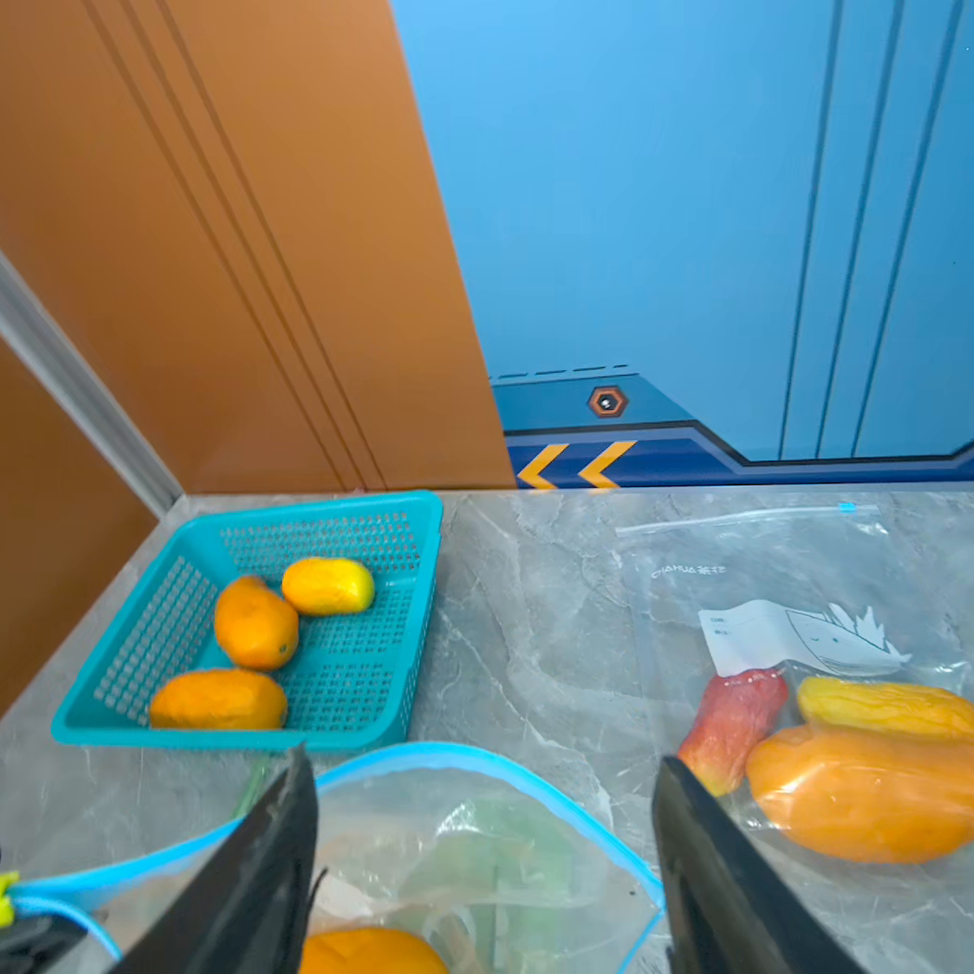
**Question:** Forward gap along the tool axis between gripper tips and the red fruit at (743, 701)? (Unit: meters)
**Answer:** 0.251

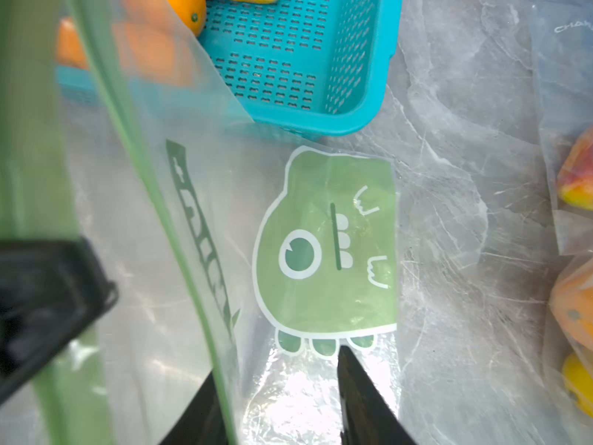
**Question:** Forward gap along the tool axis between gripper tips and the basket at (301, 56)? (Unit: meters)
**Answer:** 0.270

